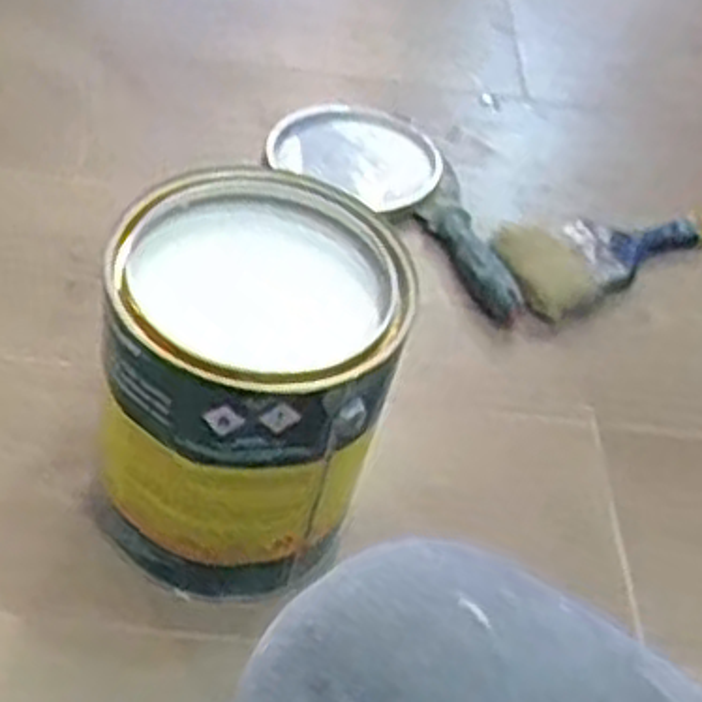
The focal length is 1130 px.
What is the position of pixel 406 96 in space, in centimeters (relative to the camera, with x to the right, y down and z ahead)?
(5.3, -24.9, 112.4)

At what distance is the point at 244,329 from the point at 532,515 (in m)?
0.23

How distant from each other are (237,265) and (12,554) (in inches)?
8.76

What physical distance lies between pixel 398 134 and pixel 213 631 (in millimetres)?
528

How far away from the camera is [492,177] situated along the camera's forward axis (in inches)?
40.77

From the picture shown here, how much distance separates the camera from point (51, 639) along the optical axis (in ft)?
2.11

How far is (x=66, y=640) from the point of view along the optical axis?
64.4cm

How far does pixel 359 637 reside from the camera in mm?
378

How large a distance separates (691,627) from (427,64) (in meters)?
0.59

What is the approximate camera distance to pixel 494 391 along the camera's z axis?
844 millimetres

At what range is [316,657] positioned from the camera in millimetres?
384

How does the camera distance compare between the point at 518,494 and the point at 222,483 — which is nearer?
the point at 222,483

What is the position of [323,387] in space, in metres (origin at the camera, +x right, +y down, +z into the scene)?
(-0.013, 0.018, 0.550)

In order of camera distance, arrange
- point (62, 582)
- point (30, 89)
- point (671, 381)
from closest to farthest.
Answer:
point (62, 582)
point (671, 381)
point (30, 89)

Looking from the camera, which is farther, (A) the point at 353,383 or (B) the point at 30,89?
(B) the point at 30,89

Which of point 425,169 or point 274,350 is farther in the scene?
point 425,169

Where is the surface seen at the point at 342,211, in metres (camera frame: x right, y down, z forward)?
(-0.005, -0.079, 0.642)

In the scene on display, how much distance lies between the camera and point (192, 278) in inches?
27.45

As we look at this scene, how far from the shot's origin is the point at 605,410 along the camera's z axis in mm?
849

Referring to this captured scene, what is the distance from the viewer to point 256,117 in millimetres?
1039

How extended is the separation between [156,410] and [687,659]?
0.39 m

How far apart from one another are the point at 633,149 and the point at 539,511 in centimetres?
43.1

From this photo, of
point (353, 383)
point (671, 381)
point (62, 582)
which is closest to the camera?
point (353, 383)
